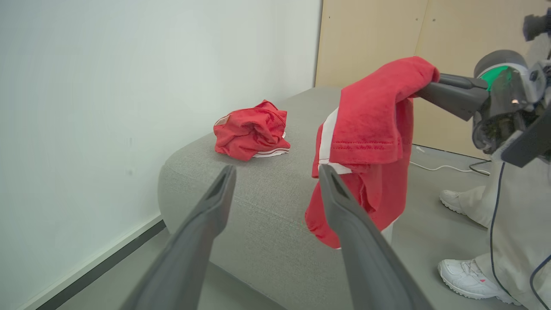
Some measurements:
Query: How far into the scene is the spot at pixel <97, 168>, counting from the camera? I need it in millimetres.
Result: 510
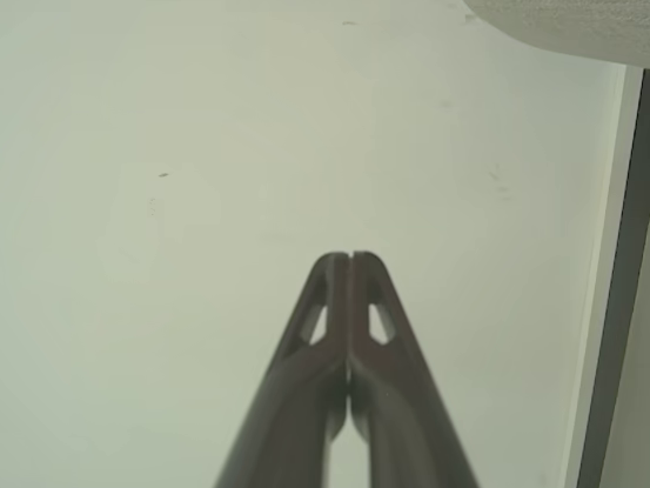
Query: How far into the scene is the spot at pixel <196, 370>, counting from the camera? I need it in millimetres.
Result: 775
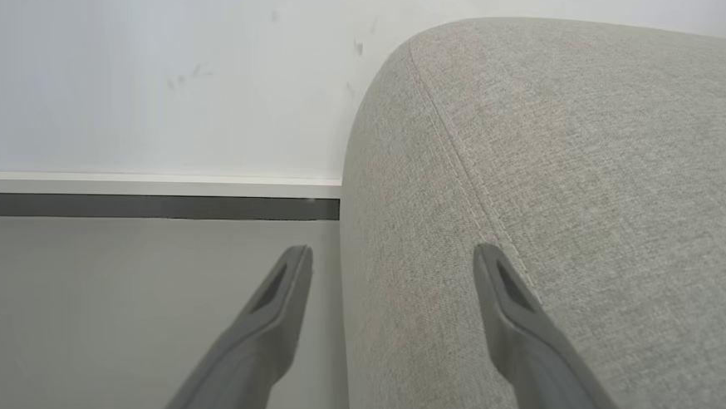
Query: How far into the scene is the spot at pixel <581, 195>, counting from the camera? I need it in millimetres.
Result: 134
